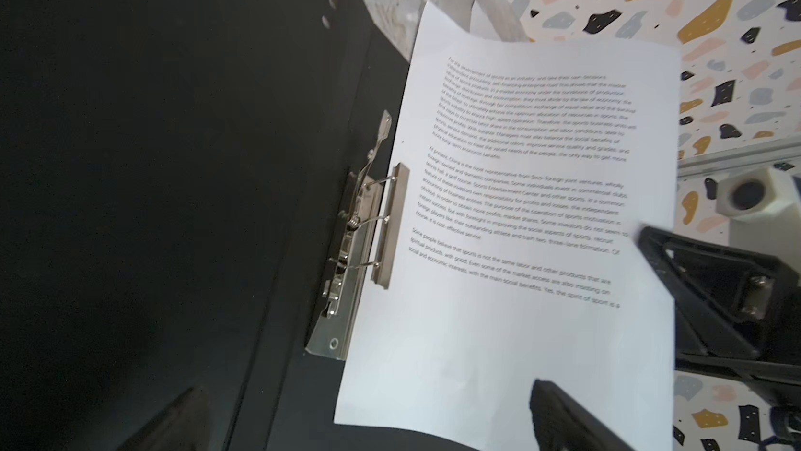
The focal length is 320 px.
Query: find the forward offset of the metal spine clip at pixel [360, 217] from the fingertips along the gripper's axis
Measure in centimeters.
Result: ~10.3 cm
